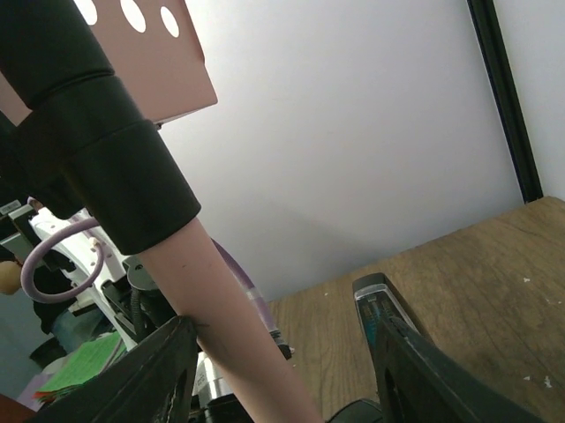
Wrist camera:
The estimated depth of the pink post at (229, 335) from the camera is 104mm.
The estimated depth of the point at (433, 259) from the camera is 688mm.
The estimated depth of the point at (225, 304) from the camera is 103mm.
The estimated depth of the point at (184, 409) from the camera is 90mm.
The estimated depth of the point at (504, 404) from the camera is 54mm.
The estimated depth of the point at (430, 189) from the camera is 776mm.
